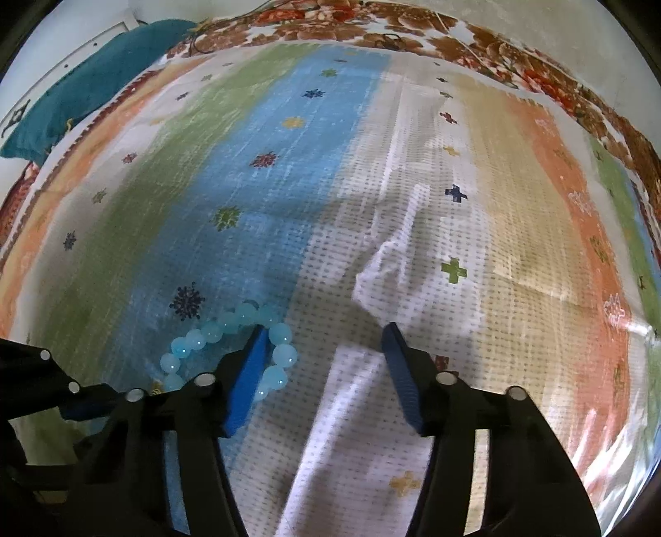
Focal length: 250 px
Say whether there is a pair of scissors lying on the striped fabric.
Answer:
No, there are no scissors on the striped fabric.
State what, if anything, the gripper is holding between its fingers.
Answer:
The gripper is not holding anything between its fingers.
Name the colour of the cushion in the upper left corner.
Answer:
The cushion is teal.
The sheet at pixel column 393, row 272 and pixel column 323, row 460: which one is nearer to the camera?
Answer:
Pixel column 323, row 460.
